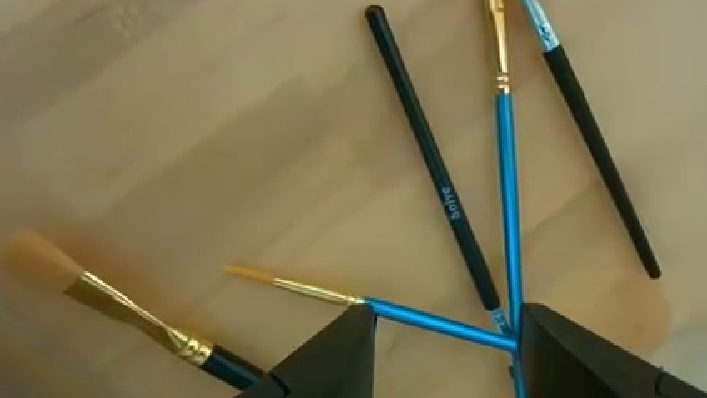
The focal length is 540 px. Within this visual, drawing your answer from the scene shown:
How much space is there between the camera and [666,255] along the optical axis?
0.203m

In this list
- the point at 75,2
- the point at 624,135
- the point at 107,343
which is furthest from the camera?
the point at 624,135

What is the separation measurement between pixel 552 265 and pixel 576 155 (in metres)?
0.040

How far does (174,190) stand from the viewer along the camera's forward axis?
148mm

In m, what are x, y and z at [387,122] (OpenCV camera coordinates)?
(0.010, -0.022, 0.158)

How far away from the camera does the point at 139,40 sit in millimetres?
136

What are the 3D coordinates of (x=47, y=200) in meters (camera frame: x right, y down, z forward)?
(-0.075, 0.001, 0.140)

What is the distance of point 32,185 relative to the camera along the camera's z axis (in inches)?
5.45

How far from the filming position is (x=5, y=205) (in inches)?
5.44

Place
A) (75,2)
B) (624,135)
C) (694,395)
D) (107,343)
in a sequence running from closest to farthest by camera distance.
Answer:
(694,395), (75,2), (107,343), (624,135)

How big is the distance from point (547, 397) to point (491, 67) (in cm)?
10.5

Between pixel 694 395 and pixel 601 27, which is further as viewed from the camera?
pixel 601 27

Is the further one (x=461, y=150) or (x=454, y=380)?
(x=454, y=380)

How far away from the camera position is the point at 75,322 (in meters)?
0.150

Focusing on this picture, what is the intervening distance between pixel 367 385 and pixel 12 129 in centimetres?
10.5

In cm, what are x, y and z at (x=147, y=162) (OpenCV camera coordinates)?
(-5.2, -0.9, 14.4)

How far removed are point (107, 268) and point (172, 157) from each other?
0.115 ft

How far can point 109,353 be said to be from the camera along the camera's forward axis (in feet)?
0.509

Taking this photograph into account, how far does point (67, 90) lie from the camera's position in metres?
0.135

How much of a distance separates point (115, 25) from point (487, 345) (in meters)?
0.148

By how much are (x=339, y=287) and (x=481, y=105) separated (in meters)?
0.071

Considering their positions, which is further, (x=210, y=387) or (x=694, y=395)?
(x=210, y=387)

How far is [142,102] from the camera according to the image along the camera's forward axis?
5.50 inches
